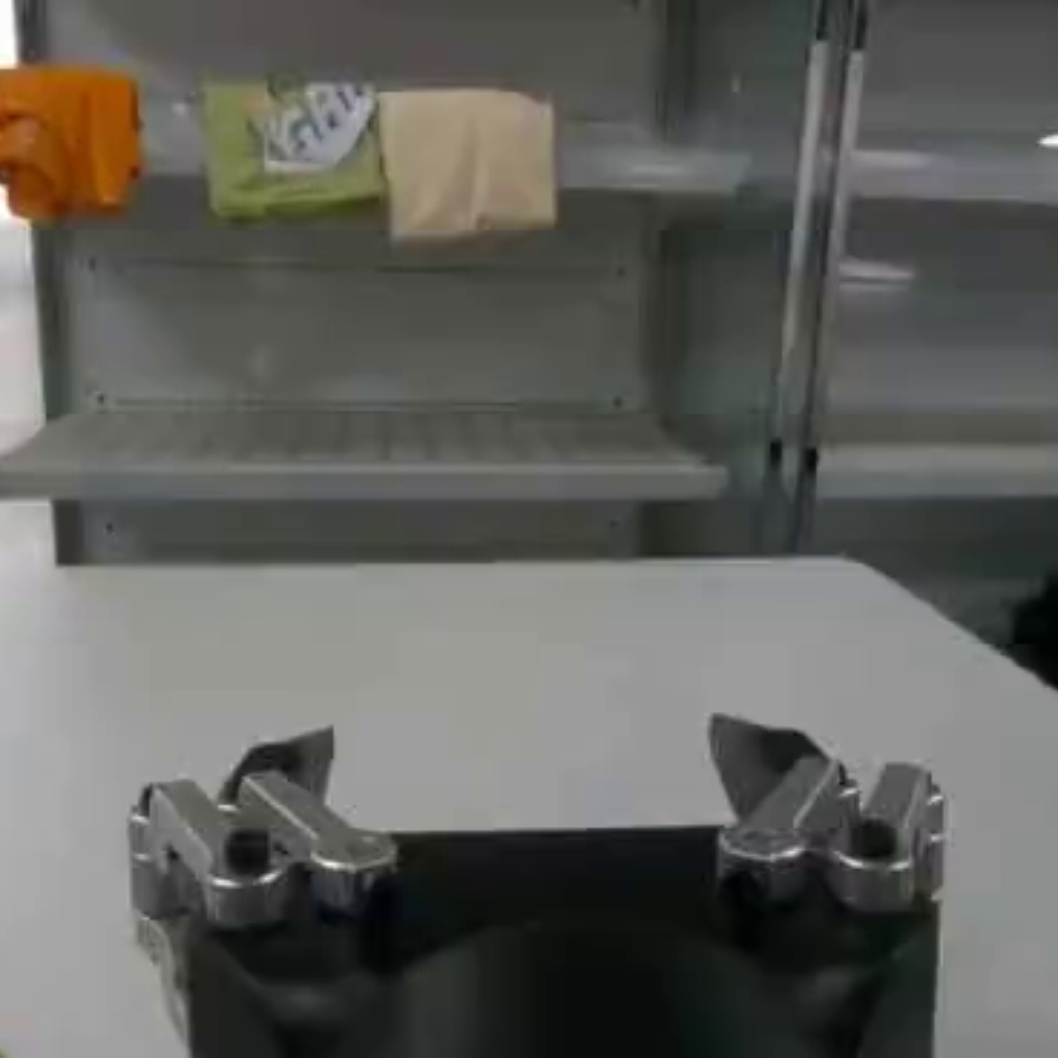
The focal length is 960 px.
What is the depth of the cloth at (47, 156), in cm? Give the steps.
Actual span ≈ 15.4 cm
Edge pixels: (47, 67), (47, 219)
Span in the image = 219 - 67 = 152 px
Depth = focal length · actual span / span in the image = 960 · 15.4 / 152 = 97.3 cm
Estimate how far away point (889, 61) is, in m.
1.432
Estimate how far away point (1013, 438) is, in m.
1.453
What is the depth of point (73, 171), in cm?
100.5
